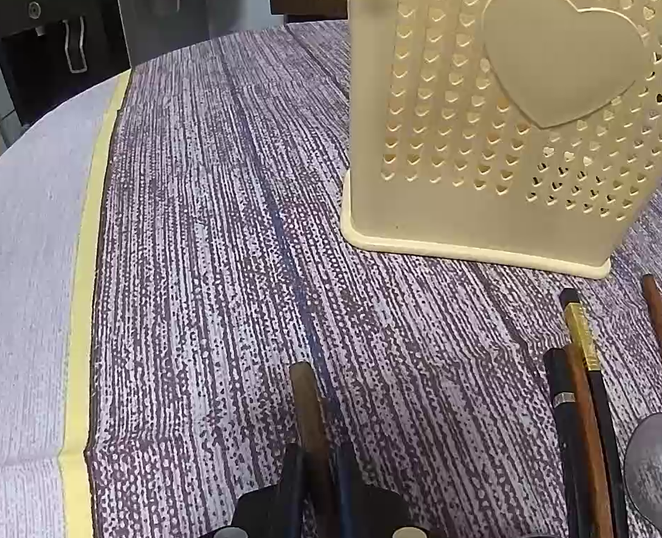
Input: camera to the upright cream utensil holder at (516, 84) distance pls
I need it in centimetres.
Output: 12.1 cm
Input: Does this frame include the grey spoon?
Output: yes
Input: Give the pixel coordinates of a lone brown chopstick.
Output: (307, 408)
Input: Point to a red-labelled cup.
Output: There isn't a red-labelled cup in this view.
